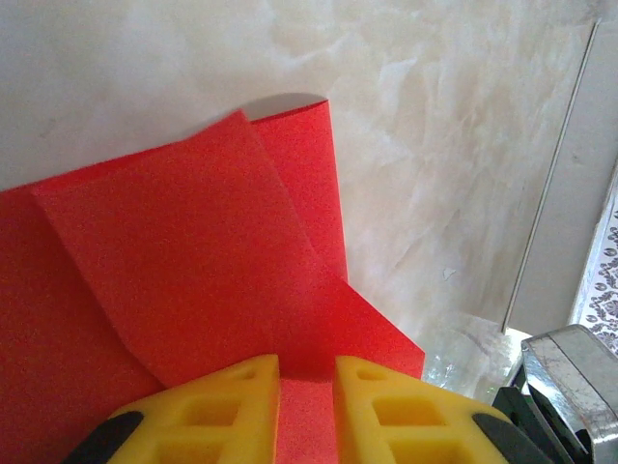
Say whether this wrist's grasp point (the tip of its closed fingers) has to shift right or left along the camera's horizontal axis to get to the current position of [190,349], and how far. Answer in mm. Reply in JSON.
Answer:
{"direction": "left", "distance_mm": 23}

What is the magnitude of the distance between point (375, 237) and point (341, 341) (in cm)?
3.5

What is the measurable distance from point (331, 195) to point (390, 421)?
2.09 inches

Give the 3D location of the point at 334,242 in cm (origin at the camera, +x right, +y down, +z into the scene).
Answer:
(0.9, 0.2, 10.2)

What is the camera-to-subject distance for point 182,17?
0.060 metres

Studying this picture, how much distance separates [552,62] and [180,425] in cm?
28.8

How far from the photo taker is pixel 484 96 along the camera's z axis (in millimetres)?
164

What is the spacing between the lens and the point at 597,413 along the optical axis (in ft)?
0.398

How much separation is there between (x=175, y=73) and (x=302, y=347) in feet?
0.221

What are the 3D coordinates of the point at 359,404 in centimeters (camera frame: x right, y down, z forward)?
(1.0, 3.0, 6.8)

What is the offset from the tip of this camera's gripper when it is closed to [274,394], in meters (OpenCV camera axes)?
(-0.007, 0.000, -0.012)

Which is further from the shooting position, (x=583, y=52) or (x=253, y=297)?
(x=583, y=52)

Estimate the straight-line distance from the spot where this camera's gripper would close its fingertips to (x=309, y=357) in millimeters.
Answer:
5

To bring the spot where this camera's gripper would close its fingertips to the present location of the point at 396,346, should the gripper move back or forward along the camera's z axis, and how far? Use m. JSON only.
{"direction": "forward", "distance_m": 0.034}

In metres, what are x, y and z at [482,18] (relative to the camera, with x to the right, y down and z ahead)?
(0.069, -0.084, 0.145)

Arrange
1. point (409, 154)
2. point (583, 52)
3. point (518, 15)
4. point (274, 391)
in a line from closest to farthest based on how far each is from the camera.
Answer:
point (274, 391) < point (409, 154) < point (518, 15) < point (583, 52)

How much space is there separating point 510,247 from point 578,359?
13.9 cm

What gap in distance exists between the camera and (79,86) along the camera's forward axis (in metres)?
0.052

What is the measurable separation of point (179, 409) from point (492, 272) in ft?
0.747

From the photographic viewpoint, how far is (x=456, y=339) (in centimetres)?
21.6

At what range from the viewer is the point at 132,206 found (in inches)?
2.36

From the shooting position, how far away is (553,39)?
228mm

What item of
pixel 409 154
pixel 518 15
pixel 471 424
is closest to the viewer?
pixel 471 424

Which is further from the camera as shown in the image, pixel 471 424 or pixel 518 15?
pixel 518 15

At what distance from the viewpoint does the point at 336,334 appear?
10.3cm

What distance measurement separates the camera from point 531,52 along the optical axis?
7.91 inches

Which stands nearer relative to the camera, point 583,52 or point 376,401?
point 376,401
